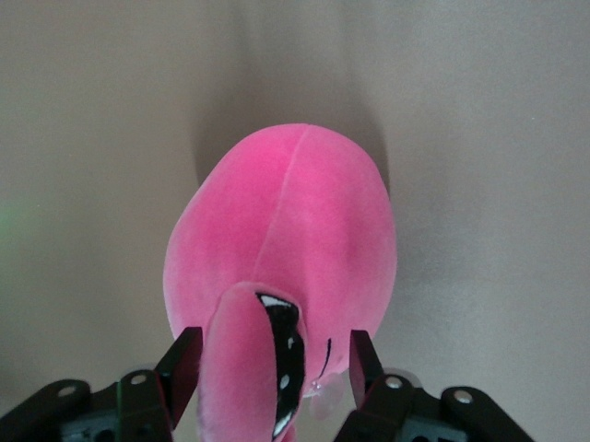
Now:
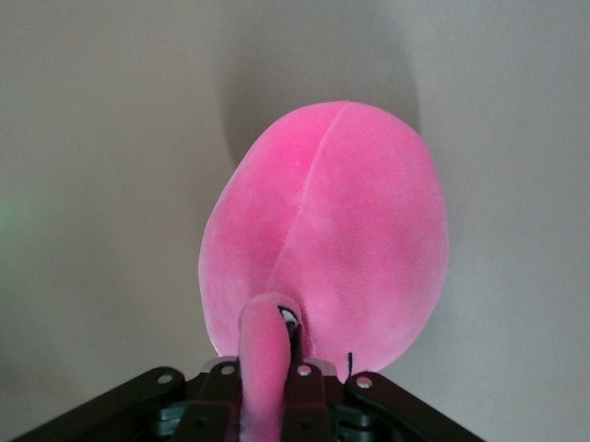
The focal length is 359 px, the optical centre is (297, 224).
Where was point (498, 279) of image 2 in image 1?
[523, 334]
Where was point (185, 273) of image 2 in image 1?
hidden
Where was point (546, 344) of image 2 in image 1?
[572, 406]
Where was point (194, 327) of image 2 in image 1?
hidden
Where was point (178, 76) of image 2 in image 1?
[187, 98]
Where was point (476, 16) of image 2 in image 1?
[522, 54]
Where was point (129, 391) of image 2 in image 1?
on the gripper
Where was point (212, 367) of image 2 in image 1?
on the gripper
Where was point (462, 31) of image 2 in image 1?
[504, 70]
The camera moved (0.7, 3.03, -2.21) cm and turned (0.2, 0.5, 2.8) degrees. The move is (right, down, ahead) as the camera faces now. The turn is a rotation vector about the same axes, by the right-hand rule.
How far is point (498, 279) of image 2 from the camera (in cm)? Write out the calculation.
In image 1: (523, 334)
Lens distortion: small
Corrected for the turn = (523, 334) rotated by (-0.2, -0.5, -2.8) degrees = (524, 324)
Parallax in y = 324 - 279 = 45 px
Pixels from centre = 324 - 224 = 100 px
Depth = (focal length · move down - pixels from centre · move ahead) / parallax = (359 · 3.03 - 100 · (-2.21)) / 45 = (1087.77 - (-221)) / 45 = 1308.77 / 45 = 29.1 cm
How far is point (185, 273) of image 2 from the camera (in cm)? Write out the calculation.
In image 1: hidden, so can't triangulate
Estimated depth ≈ 37.5 cm
